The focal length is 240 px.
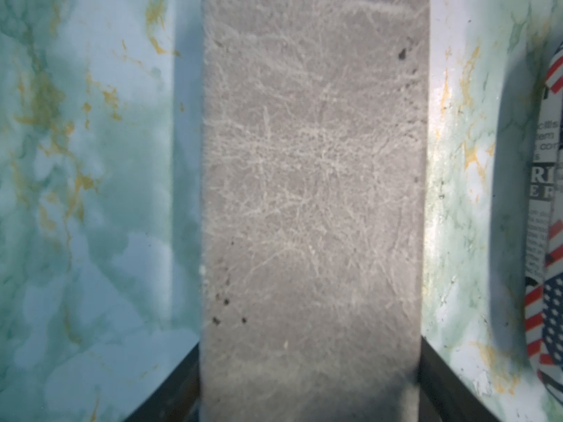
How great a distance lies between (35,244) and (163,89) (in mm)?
85

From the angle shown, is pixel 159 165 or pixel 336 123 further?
pixel 159 165

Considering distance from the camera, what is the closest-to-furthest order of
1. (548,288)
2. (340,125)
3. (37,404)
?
(340,125), (548,288), (37,404)

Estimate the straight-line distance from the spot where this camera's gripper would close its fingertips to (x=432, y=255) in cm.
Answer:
6.7

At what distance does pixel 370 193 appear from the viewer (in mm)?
60

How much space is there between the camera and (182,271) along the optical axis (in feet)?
0.379

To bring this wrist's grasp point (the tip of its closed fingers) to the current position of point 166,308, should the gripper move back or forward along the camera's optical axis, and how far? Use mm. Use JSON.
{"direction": "forward", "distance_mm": 21}

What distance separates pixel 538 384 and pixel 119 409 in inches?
7.23

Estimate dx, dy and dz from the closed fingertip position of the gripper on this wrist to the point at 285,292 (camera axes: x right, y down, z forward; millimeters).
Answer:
(-10, -25, -31)

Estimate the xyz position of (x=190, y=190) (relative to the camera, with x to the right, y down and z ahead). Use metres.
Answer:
(-0.040, -0.009, 0.111)

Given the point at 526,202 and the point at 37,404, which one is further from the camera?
the point at 37,404

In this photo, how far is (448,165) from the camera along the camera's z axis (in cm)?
10.3

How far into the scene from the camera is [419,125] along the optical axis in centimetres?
5.8

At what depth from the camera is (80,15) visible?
10.6cm

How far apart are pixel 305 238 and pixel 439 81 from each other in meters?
0.098

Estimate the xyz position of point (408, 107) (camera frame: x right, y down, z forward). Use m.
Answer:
(0.034, -0.026, 0.058)

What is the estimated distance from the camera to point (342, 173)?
60 millimetres

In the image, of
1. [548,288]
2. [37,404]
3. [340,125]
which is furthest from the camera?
[37,404]

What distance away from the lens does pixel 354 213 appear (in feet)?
0.200

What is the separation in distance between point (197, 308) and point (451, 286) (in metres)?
0.122

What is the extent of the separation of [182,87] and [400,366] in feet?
0.423

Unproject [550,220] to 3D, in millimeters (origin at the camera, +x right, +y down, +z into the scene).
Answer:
(115, 4, 89)

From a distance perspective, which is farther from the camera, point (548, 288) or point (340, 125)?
point (548, 288)

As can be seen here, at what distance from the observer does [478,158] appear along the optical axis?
0.101 m

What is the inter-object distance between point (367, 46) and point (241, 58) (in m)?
0.033

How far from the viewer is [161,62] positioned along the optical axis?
0.106m

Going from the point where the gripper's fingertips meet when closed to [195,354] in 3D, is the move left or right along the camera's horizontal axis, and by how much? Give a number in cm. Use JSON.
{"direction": "left", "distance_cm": 3.8}
